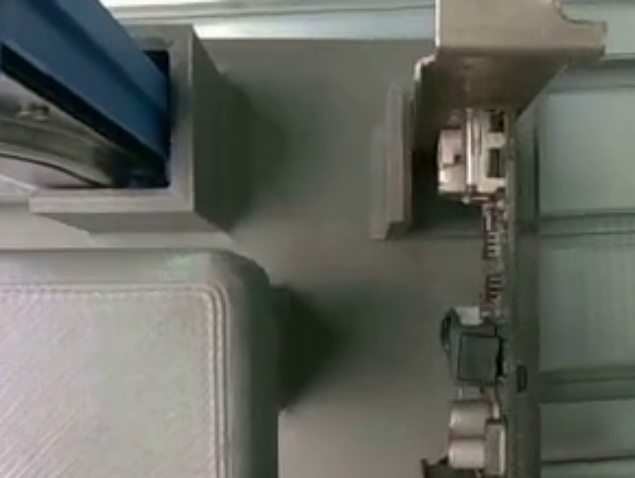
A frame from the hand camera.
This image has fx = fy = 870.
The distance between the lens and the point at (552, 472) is 21.3 cm.
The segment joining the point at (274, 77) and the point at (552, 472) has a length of 12.2 cm.
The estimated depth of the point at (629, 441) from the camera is 21.1 cm.
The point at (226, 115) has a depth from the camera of 20.8 cm.
